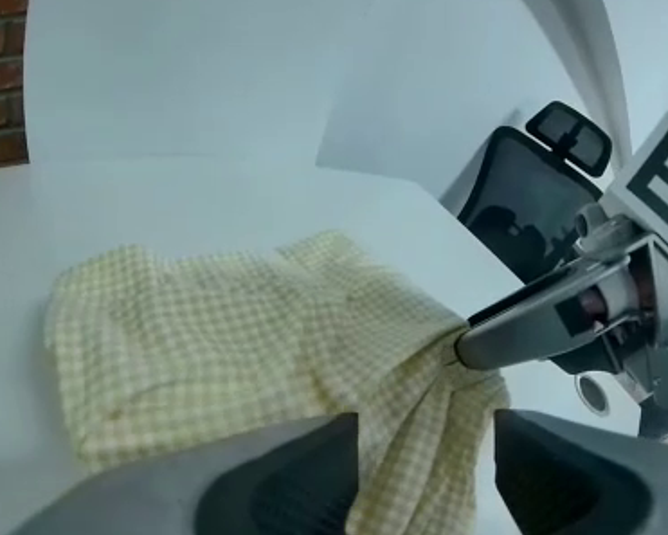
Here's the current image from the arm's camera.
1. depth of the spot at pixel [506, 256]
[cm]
85.7
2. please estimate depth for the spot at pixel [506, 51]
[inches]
22.5
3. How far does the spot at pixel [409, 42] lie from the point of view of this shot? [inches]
20.1
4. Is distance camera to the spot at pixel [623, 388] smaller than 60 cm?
yes
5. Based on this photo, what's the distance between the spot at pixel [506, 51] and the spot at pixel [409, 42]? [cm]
34.8
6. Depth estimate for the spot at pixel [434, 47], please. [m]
0.529
